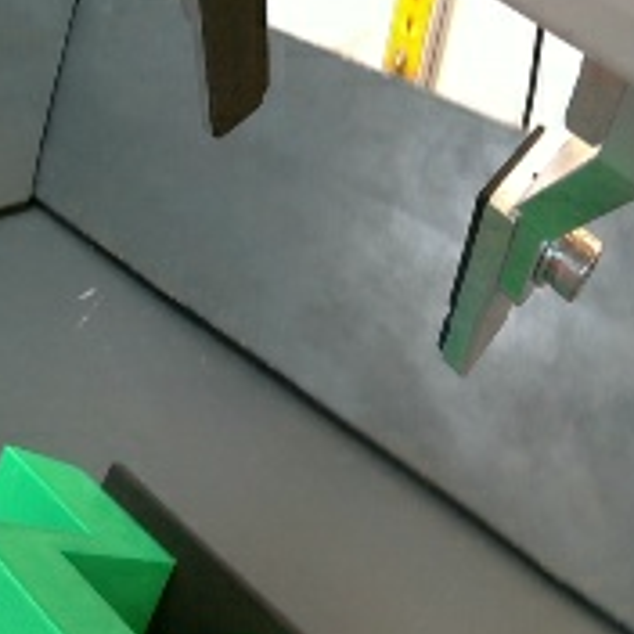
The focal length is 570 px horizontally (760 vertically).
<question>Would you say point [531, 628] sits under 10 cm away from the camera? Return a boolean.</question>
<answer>false</answer>
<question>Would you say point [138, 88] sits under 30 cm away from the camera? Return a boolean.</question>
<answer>false</answer>
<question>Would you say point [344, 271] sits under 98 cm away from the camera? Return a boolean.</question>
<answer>true</answer>
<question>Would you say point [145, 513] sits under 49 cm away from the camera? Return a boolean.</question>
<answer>true</answer>
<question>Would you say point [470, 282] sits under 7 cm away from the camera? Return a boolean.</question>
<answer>false</answer>
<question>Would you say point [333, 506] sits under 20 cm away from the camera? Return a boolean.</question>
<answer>false</answer>
